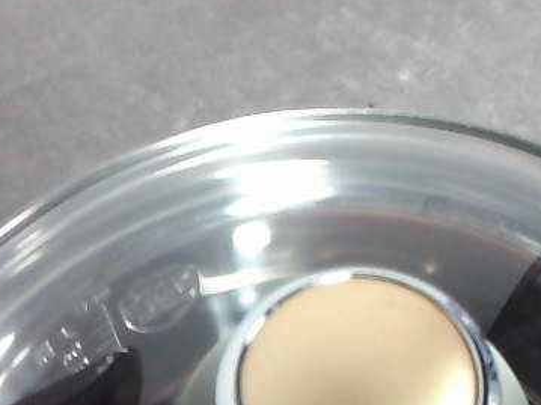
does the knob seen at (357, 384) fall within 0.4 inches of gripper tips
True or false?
false

